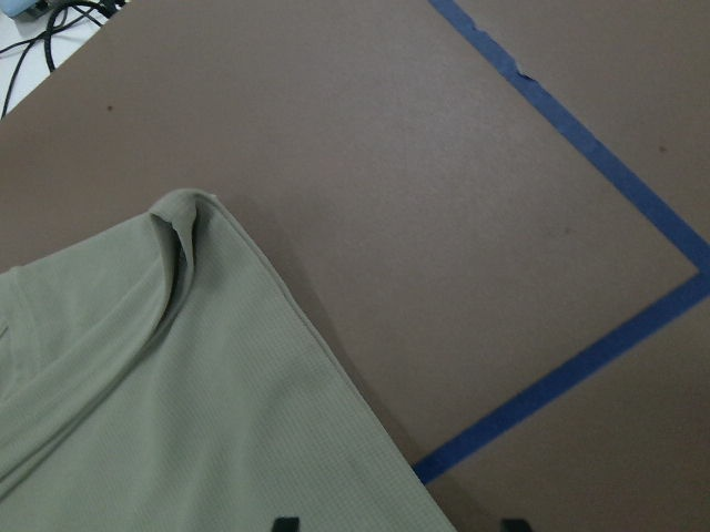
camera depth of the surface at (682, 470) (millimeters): 197
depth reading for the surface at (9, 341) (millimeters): 344
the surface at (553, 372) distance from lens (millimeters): 223
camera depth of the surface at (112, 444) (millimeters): 292
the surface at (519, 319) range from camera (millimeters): 234
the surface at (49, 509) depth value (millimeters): 296
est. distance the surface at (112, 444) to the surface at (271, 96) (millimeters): 227
